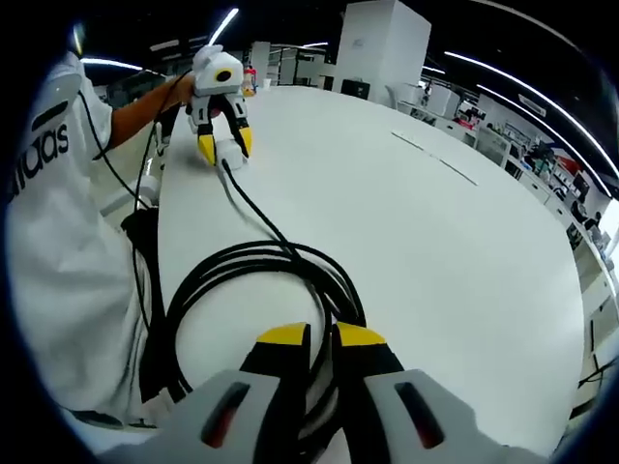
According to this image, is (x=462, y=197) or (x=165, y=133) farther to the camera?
(x=165, y=133)

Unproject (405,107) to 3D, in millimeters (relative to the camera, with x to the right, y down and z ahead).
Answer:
(1171, -1750, 2213)

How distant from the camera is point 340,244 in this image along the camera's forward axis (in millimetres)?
189

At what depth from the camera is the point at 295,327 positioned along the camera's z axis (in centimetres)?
10.4

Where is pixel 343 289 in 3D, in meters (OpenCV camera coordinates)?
(0.018, 0.041, 0.152)

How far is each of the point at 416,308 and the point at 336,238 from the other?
0.320 ft

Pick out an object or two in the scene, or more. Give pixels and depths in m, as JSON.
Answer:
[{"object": "adapter", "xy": [224, 151], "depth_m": 0.243}, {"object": "coil", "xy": [247, 280], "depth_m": 0.149}]

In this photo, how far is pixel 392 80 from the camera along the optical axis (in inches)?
90.72

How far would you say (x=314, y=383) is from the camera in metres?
0.102

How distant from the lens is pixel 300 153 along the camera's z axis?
327mm

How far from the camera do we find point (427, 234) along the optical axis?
215mm

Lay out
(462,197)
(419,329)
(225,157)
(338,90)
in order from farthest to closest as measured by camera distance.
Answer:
(338,90) → (462,197) → (225,157) → (419,329)

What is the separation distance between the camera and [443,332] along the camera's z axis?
131mm

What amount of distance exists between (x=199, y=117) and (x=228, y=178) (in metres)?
0.117

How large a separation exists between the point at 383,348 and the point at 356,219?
0.155 metres

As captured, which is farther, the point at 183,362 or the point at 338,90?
the point at 338,90

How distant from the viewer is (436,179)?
1.101 feet

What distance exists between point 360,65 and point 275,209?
344.4cm
